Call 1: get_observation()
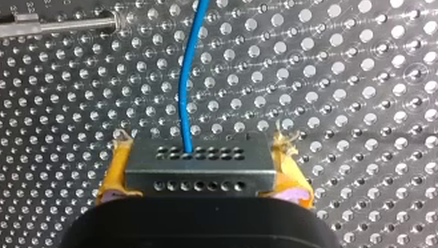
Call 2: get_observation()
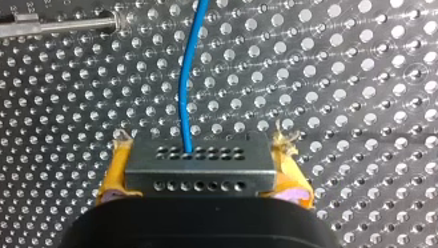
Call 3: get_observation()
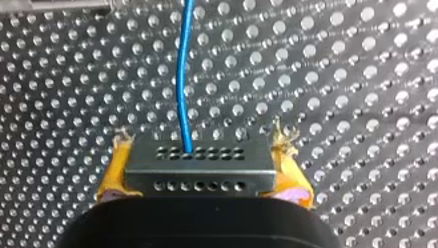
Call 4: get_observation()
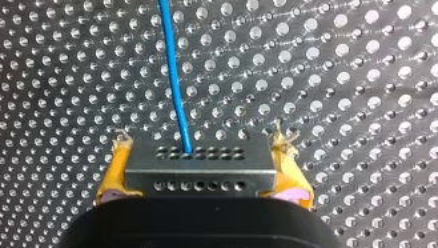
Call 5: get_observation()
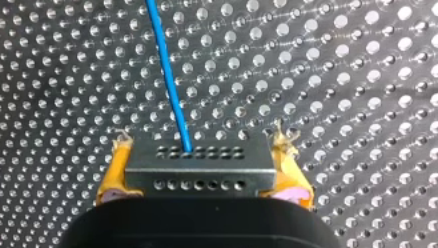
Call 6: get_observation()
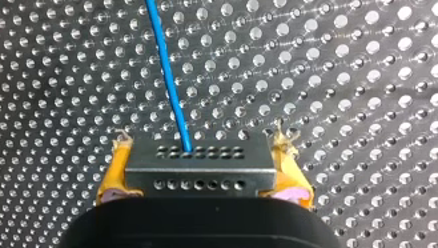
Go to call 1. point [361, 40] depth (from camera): 0.288 m
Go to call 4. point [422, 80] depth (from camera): 0.281 m
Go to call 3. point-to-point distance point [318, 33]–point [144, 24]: 0.138 m
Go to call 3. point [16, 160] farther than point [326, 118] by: 0.107 m
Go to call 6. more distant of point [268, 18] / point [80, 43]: point [80, 43]
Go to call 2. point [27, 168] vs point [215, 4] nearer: point [215, 4]
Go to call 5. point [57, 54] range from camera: 0.360 m
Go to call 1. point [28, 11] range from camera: 0.360 m
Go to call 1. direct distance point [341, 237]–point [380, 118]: 0.107 m
